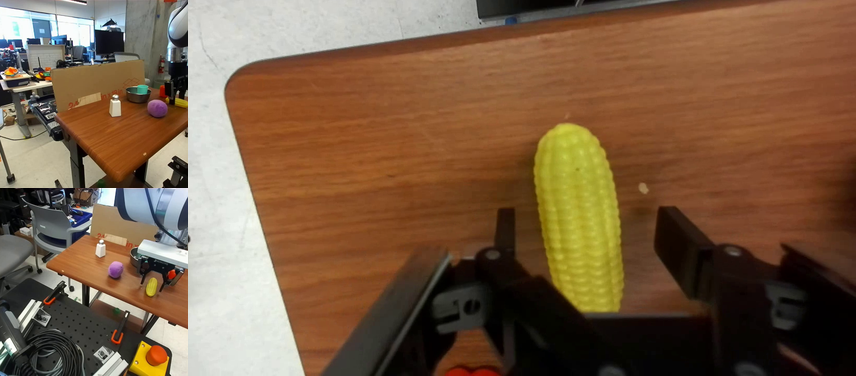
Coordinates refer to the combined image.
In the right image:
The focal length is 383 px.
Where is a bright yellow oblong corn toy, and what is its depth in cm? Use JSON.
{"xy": [579, 209], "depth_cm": 16.5}
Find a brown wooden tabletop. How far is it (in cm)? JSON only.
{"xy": [397, 130], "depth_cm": 18.5}
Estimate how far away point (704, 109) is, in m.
0.176
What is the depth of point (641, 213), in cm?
18.9
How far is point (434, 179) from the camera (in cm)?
19.0
